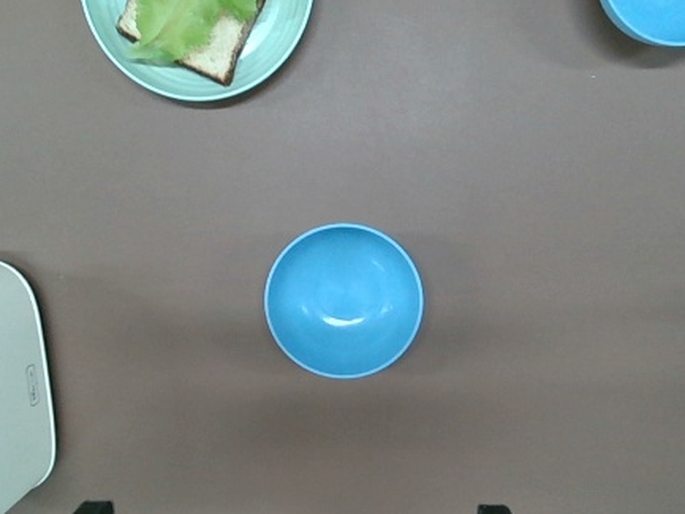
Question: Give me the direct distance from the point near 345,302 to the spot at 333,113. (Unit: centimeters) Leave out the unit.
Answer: 17.1

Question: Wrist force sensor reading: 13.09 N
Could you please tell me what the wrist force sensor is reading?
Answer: 13.09 N

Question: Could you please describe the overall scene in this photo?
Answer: The photo looks down on a plain brownish-grey surface with a blue bowl near the middle and part of another blue item at the top right. At the top left is a light green plate holding bread with lettuce on it. A pale, rounded object is partly visible at the left edge, and two small dark tips show at the bottom edge.

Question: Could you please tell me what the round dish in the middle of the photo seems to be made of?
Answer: Probably smooth, glossy plastic

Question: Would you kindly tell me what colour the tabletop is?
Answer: Brownish grey

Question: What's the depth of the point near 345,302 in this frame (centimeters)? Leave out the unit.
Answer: 55.9

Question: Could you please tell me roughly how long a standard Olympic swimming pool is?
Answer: 50 metres

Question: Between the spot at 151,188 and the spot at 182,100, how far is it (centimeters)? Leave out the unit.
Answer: 8.5

